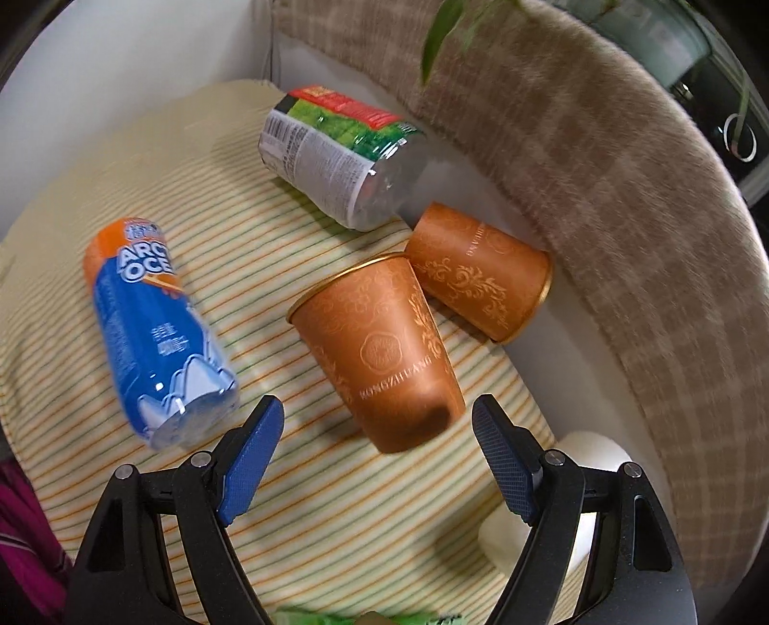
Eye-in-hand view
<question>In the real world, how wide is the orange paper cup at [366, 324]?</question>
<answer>around 5.4cm</answer>
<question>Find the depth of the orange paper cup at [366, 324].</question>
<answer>around 12.1cm</answer>
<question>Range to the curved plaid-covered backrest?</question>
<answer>around 10.7cm</answer>
